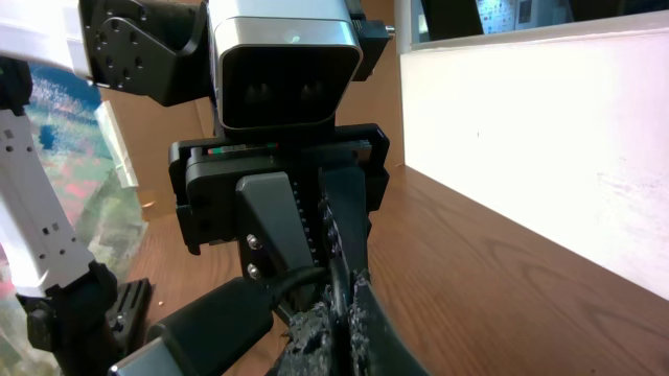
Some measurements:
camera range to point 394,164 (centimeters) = 113.1
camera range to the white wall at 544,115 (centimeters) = 60.0
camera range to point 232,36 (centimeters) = 8.5
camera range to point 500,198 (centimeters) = 74.5
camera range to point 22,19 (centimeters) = 22.2
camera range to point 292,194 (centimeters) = 13.1
